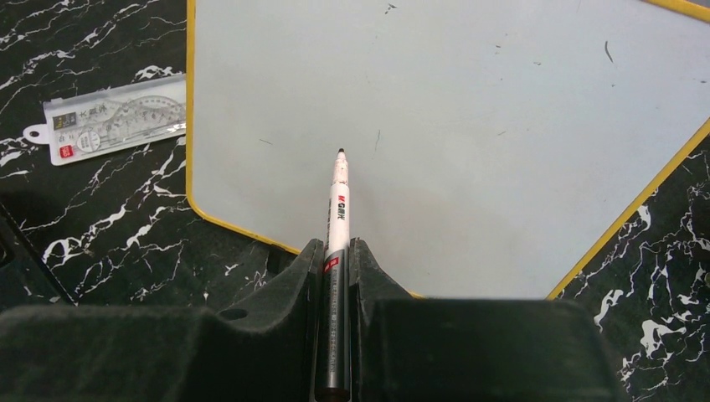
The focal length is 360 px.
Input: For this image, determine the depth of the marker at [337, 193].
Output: Depth: 16.8 cm.
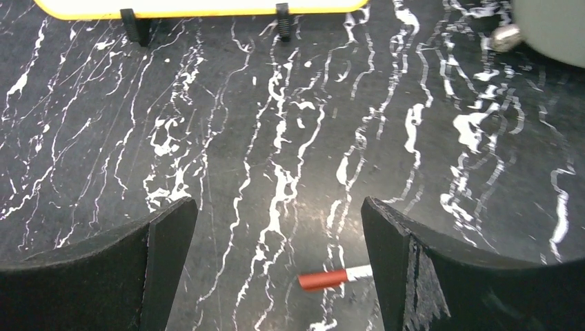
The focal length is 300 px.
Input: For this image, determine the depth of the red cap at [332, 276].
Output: Depth: 25.5 cm.
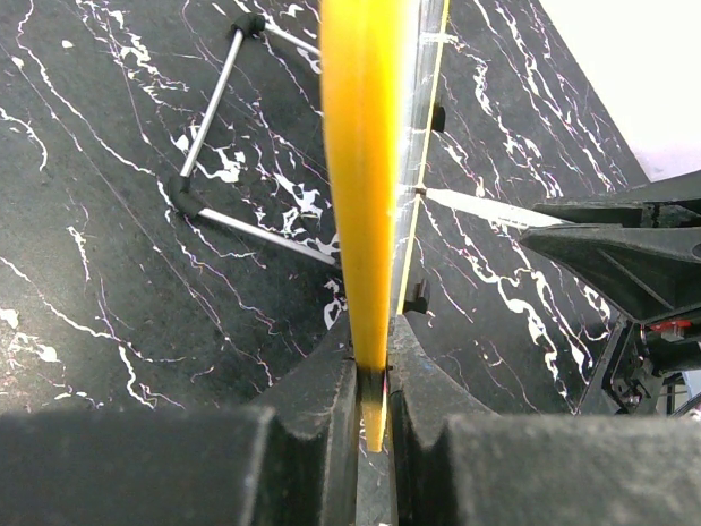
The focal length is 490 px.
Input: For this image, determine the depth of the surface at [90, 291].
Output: Depth: 23.5 cm.
